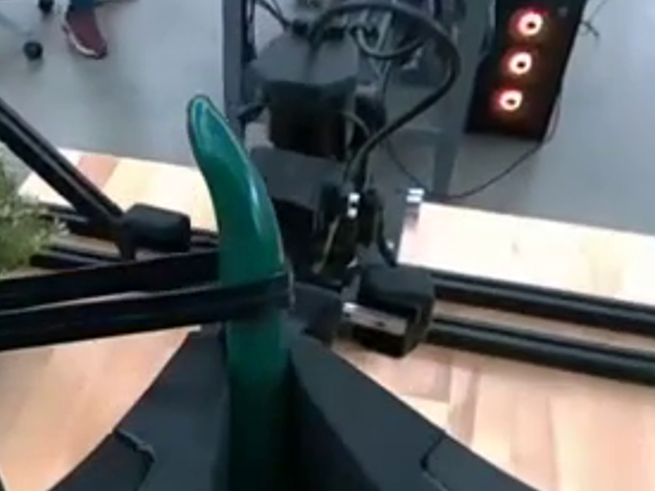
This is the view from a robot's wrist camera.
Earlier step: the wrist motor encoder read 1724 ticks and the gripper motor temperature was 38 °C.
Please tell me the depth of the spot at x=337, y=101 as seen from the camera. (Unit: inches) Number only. 18.1
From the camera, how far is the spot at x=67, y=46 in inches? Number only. 109.1
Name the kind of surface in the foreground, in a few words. A light wooden tabletop
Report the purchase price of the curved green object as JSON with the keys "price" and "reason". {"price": null, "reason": "The price can't be told from the photo."}
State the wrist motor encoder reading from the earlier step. The wrist motor encoder read 1724 ticks.
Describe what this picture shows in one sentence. A curved, shiny green object is held between dark gripper fingers above a light wooden table, with black robotic equipment and cables behind it and a dark case with three glowing red-orange rings on the grey floor.
